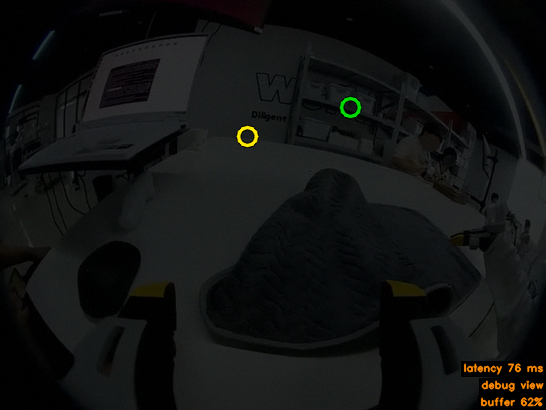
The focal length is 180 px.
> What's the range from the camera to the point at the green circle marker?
approximately 1956 mm
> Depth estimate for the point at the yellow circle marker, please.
approximately 2628 mm
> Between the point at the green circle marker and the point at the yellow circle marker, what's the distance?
approximately 1565 mm
